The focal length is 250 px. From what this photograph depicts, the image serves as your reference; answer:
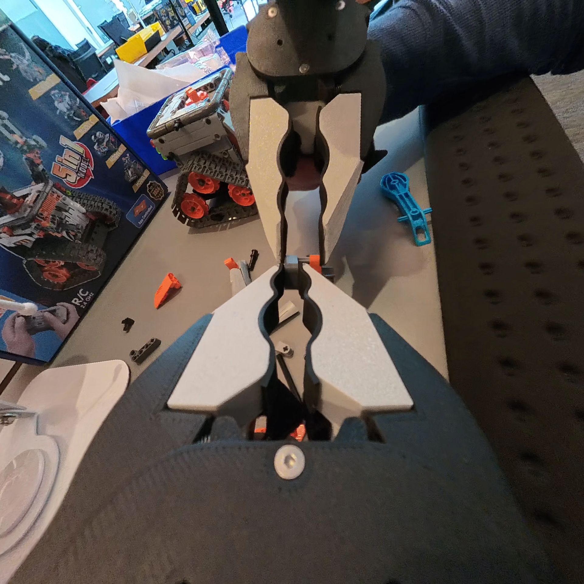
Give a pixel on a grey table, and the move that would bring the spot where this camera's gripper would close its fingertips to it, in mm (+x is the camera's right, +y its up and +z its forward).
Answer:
(202, 259), offset (-114, 26, 159)

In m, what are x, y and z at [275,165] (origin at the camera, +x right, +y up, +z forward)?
(-0.010, 0.077, 0.150)

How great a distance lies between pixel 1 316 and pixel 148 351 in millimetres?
176

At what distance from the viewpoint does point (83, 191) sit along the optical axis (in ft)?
1.077

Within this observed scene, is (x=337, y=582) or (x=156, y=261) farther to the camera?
(x=156, y=261)

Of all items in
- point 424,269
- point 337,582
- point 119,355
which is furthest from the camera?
point 119,355

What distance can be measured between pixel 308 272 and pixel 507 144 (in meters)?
0.226

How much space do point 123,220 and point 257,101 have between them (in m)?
0.324

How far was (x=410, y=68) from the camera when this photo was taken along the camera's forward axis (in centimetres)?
21.9

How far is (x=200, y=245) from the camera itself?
32.7cm

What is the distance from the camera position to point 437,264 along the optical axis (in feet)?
0.633

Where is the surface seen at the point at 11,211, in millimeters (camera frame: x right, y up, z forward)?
(-311, 89, 272)

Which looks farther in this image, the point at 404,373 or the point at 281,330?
the point at 281,330

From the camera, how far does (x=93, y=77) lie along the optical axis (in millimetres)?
2902

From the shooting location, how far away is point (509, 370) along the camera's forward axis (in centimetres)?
13.2

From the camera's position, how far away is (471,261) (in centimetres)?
16.9

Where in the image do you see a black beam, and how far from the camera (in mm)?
(145, 349), 254 mm

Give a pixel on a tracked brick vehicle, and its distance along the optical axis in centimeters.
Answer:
(208, 177), 27.6 centimeters

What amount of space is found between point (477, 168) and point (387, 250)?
9.7 cm

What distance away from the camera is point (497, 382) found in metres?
0.131
